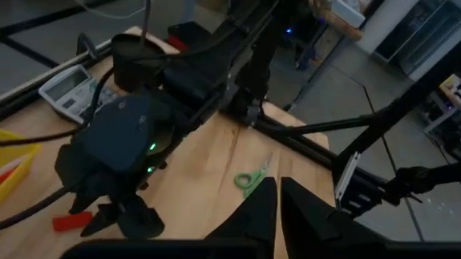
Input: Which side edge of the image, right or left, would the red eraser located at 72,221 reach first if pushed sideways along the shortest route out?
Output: left
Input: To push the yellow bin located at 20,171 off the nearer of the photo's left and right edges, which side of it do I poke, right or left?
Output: right
